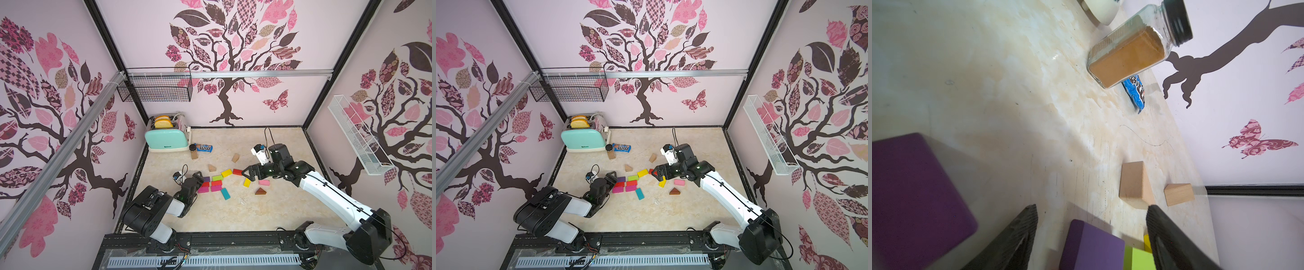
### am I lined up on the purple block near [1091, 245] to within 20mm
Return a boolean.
False

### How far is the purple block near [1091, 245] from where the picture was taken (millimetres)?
Around 114mm.

